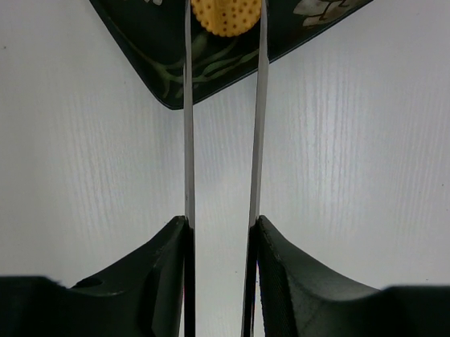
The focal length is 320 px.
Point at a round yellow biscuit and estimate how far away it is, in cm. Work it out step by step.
Pixel: (227, 14)
Edges: (194, 13), (259, 13)
Apparent size = 259 − 194 = 65 px
Physical size ≈ 4.2 cm
Distance = focal length × physical size ÷ apparent size = 320 × 4.2 ÷ 65 = 20.7 cm
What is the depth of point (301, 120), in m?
0.246
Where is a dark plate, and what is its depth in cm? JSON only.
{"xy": [143, 20], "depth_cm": 20.7}
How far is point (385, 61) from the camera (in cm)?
23.6
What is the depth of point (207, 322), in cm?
30.0
